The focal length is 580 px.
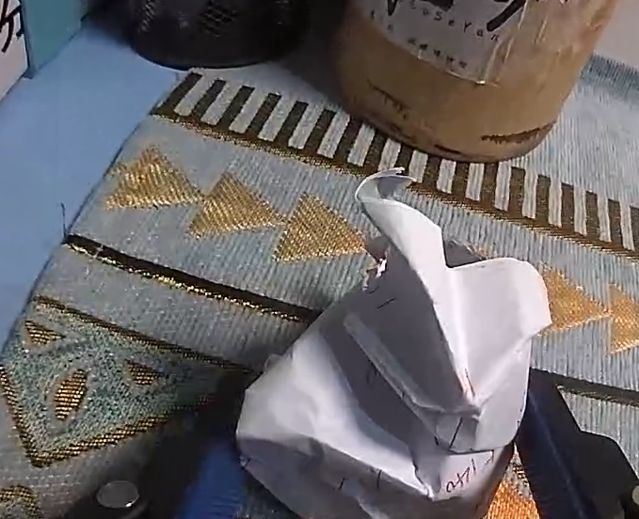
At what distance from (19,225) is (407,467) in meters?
0.131

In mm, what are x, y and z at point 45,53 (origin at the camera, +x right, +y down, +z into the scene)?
(-110, -79, 200)

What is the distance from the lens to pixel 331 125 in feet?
0.677

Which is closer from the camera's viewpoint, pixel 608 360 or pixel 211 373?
pixel 211 373

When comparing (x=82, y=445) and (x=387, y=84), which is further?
(x=387, y=84)

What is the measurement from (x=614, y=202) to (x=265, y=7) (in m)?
0.158

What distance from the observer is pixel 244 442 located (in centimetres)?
10.2

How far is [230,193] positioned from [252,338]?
5.1cm

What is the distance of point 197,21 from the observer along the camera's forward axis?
0.678ft

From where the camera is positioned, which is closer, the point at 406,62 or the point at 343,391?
the point at 343,391

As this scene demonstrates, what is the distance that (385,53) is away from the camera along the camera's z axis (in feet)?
0.611

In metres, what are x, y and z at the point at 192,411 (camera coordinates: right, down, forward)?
(-0.031, 0.037, 0.136)

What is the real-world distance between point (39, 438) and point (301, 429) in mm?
70

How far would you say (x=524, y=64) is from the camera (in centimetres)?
17.0

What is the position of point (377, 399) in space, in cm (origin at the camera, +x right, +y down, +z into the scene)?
(1.0, 2.5, 10.1)

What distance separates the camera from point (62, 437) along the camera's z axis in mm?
125

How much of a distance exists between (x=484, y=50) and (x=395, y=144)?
5.1 centimetres

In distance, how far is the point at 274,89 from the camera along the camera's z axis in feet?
0.699

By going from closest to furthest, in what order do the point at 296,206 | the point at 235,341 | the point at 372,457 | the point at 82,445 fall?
the point at 372,457 → the point at 82,445 → the point at 235,341 → the point at 296,206

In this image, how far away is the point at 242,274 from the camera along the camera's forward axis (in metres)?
0.162

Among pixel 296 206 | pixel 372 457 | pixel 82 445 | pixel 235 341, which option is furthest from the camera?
pixel 296 206

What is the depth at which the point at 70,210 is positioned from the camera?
16.5 centimetres

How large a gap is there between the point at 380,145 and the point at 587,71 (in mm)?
133
